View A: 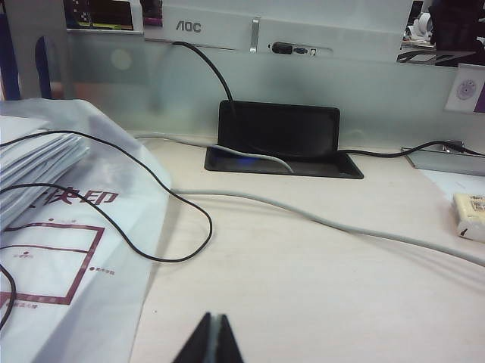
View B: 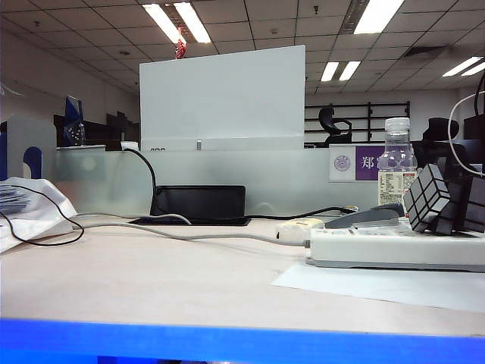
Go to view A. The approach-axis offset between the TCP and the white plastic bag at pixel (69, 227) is 0.211 metres.
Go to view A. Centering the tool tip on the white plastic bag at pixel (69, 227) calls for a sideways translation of 0.171 metres left.
